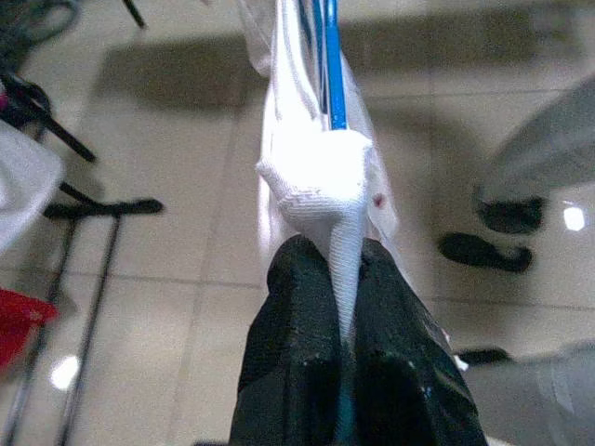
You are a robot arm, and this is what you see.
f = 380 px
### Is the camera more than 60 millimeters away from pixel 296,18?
yes

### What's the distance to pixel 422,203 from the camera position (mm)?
917

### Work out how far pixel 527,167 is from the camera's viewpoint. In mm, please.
434

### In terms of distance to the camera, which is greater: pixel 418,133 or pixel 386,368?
pixel 418,133

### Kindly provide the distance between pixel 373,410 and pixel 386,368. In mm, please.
8

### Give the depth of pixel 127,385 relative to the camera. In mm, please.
879

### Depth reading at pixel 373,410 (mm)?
60

